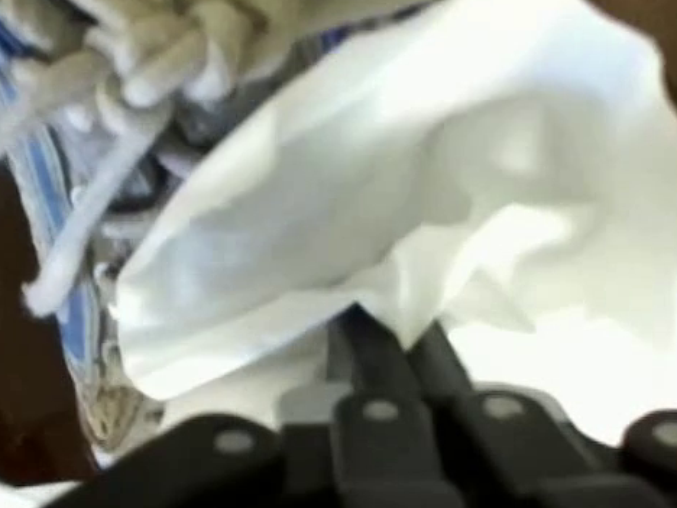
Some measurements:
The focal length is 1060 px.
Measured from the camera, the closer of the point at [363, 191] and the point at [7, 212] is the point at [363, 191].
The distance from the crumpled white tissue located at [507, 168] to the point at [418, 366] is 1.3 inches.
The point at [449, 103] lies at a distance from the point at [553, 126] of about 0.6 inches.
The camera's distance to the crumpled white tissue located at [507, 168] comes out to 6.2 inches.
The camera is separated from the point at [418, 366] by 5.8 inches.
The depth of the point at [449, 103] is 6.1 inches.
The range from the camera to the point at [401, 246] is 6.2 inches.
